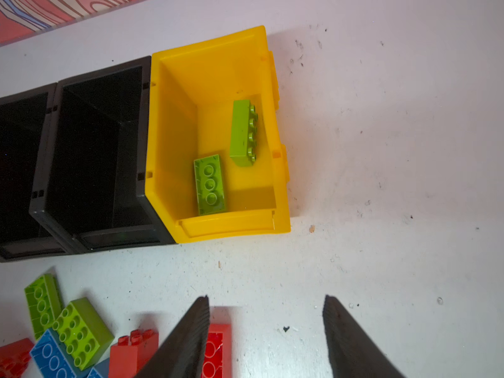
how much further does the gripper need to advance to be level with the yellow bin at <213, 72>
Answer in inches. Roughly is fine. Around 8 inches to go.
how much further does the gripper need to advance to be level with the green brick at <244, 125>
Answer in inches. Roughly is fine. Around 7 inches to go.
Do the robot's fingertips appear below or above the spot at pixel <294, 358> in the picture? In the picture, the robot's fingertips are above the spot at pixel <294, 358>.
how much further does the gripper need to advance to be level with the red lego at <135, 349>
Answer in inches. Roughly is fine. Around 2 inches to go.
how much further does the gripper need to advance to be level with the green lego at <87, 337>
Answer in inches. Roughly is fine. Around 3 inches to go.
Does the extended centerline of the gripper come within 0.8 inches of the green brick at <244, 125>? no
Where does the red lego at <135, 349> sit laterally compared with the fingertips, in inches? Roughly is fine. Roughly 5 inches left.
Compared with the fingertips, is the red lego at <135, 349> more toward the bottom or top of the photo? The red lego at <135, 349> is closer to the bottom edge than the fingertips.
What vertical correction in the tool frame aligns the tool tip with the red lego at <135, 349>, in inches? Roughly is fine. Around 5 inches down, I think.
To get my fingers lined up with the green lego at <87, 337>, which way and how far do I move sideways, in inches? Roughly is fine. Maybe 8 inches left.
